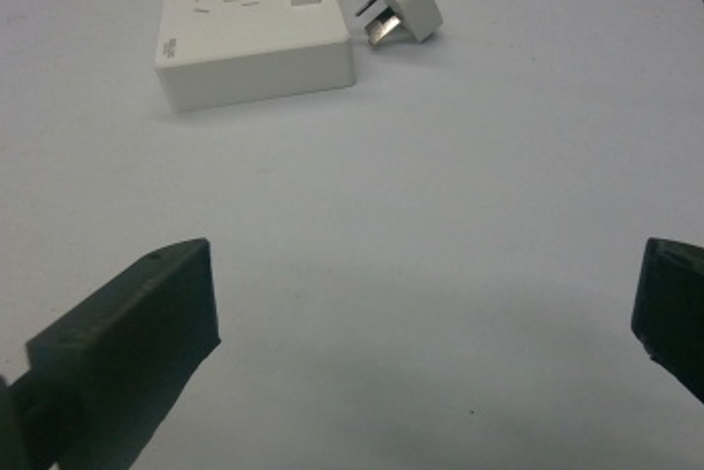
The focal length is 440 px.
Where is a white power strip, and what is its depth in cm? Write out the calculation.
Position in the image: (251, 37)
Edges: (158, 50), (344, 23)
Size in the image = sqrt((344 - 158)**2 + (50 - 23)**2) = 188 px
Actual size ~ 8.3 cm
Depth = focal length * actual size / size in the image = 440 * 8.3 / 188 = 19.4 cm
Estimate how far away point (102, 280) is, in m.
0.148
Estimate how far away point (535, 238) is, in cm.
15.6
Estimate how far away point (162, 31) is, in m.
0.201
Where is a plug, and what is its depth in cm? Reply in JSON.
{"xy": [409, 13], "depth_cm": 21.5}
